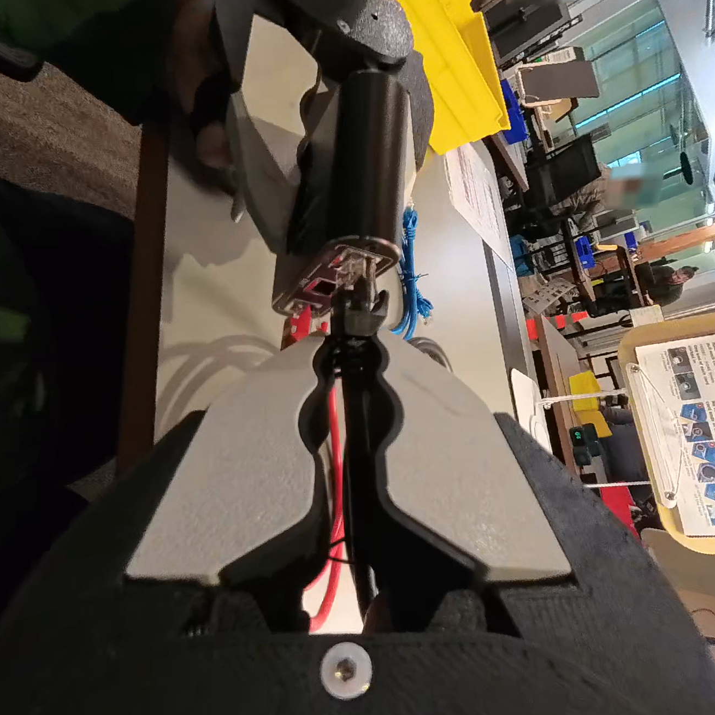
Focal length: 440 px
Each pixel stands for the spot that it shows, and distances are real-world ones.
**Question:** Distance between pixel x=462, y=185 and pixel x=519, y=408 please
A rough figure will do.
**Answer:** about 15 in

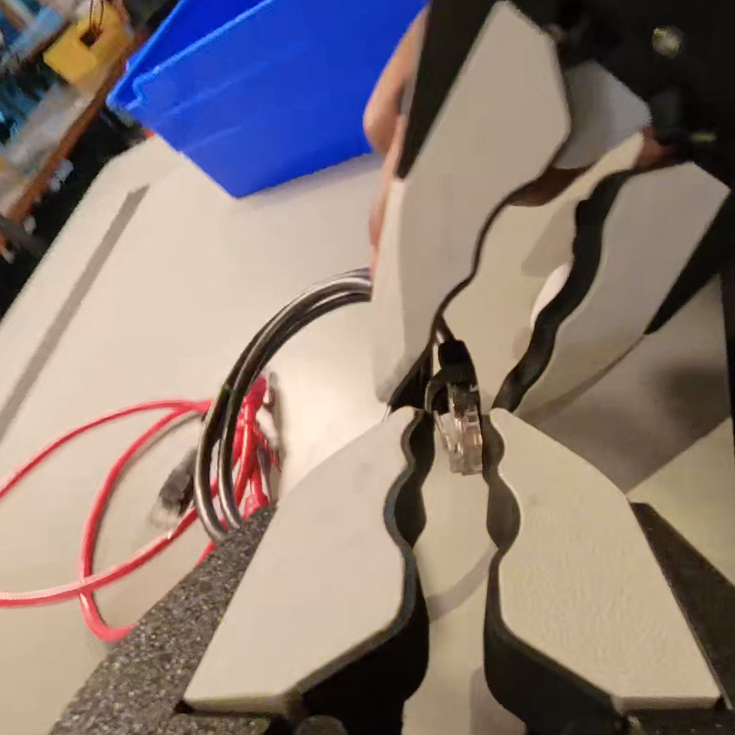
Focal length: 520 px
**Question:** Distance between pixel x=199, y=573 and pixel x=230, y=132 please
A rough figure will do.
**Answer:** about 16 in

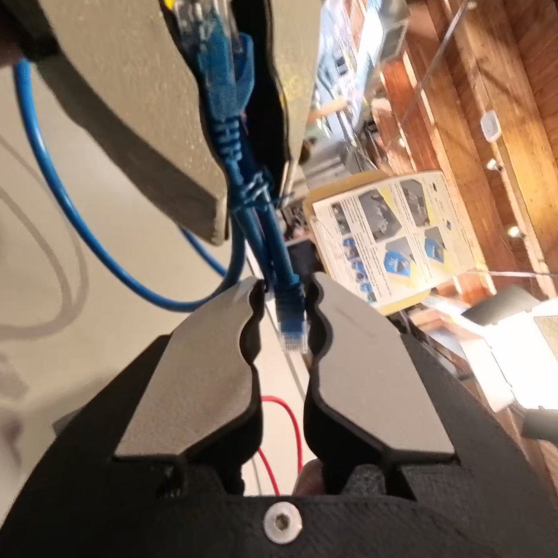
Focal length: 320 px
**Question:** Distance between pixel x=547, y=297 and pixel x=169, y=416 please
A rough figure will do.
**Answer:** about 198 in

